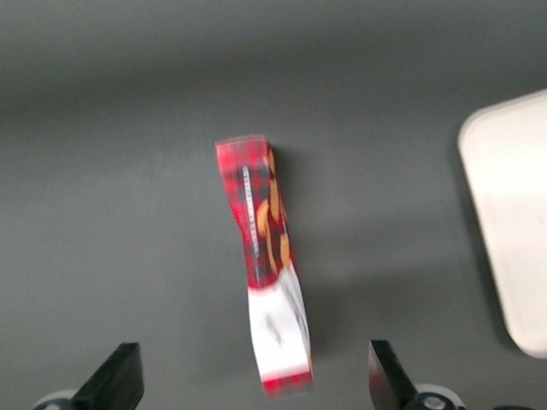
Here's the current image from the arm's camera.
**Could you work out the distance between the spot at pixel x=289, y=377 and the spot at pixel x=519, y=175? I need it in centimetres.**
About 31.2 cm

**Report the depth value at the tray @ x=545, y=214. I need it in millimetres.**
About 403 mm

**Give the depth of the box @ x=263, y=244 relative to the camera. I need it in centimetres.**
About 31.0 cm

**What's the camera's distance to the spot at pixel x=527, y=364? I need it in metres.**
About 0.409 m

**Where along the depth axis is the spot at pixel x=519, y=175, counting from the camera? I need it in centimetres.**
About 40.2 cm

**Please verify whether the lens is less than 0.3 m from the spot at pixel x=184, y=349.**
No

